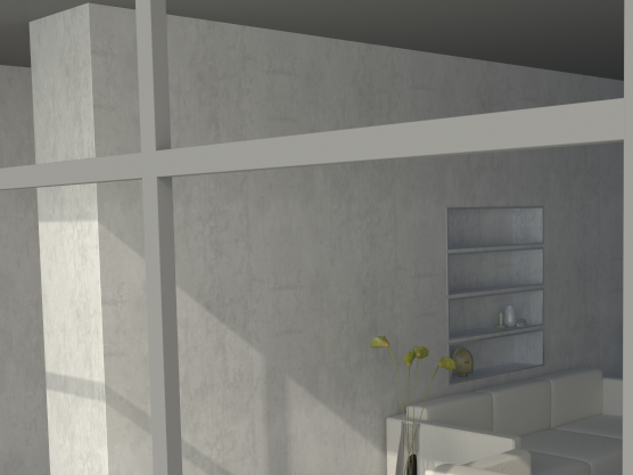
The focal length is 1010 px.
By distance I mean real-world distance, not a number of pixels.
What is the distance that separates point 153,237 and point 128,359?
2313mm

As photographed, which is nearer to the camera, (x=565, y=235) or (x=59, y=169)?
(x=59, y=169)

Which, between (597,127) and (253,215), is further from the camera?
(253,215)

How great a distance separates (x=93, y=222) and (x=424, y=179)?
2.03m

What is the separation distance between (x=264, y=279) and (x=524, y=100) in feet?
7.47

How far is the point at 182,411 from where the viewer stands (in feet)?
14.3

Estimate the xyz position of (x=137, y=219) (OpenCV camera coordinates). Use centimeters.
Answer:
(-74, -7, 420)

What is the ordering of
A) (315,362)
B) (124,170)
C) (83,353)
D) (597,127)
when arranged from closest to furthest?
(597,127), (124,170), (83,353), (315,362)

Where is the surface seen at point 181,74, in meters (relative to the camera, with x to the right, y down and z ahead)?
(-0.58, -0.69, 4.36)

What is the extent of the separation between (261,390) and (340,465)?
2.24 feet

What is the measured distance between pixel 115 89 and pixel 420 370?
2315mm

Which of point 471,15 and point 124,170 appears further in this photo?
point 471,15

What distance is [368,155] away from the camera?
5.03ft

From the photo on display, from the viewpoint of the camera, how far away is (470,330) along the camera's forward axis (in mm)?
6009

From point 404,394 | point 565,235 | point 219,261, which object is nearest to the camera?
point 219,261

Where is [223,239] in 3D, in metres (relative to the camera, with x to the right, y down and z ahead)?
(-0.41, 0.01, 4.51)

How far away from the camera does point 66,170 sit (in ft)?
7.13

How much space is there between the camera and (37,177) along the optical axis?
2269 mm

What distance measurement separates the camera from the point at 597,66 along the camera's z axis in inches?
243

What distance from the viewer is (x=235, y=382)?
455 cm

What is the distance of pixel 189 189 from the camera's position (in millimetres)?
4383

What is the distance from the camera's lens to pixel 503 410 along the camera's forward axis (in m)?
5.56

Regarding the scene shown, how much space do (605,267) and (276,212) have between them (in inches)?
116
